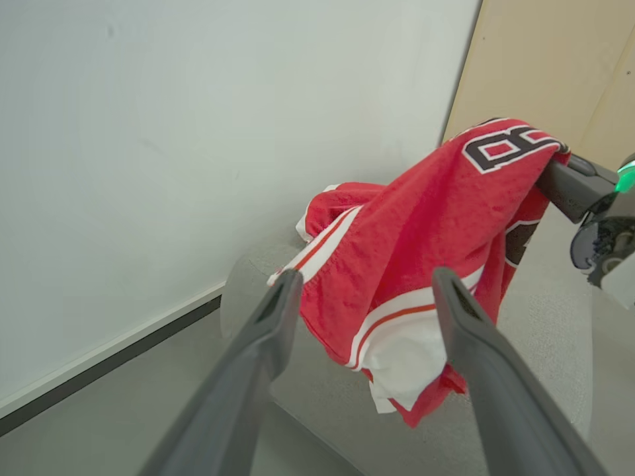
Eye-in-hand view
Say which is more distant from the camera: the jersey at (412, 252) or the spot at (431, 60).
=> The spot at (431, 60)
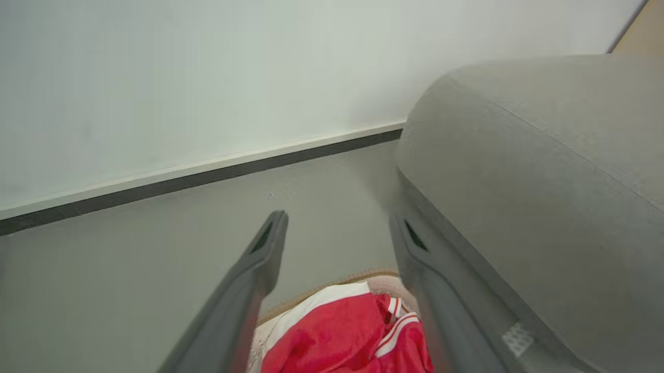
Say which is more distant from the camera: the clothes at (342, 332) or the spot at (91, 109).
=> The spot at (91, 109)
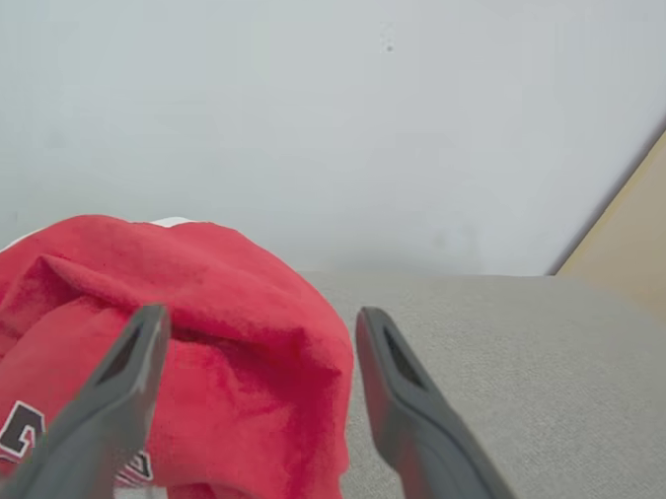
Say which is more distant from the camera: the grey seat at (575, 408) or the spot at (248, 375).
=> The grey seat at (575, 408)
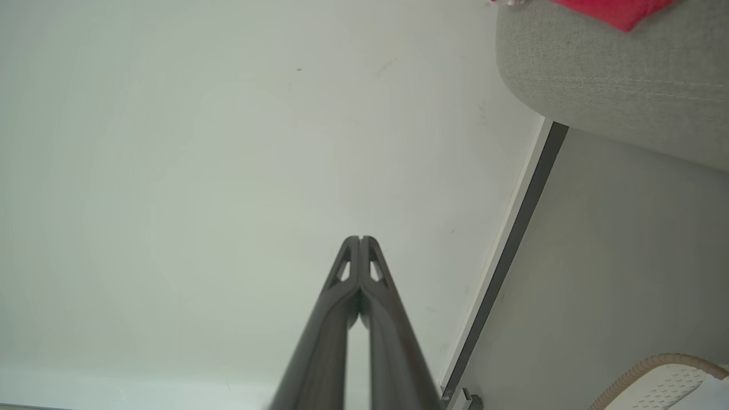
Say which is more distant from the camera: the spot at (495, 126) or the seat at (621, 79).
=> The spot at (495, 126)
